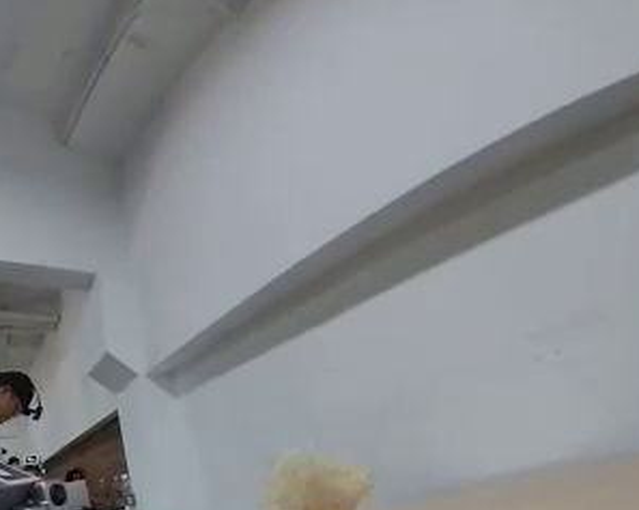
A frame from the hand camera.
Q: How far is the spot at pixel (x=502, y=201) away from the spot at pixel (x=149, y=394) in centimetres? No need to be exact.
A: 156
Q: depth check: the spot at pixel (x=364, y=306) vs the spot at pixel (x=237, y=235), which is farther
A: spot at pixel (x=237, y=235)
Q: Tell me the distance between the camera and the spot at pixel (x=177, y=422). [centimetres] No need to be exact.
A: 130
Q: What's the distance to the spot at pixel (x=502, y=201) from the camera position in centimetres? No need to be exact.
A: 82
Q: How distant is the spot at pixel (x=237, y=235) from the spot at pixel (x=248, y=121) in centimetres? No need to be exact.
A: 46
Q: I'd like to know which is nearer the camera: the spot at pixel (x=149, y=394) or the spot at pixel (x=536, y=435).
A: spot at pixel (x=536, y=435)
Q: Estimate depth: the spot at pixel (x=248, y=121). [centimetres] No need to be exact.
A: 126
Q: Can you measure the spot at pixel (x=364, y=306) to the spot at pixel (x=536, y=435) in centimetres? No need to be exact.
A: 57
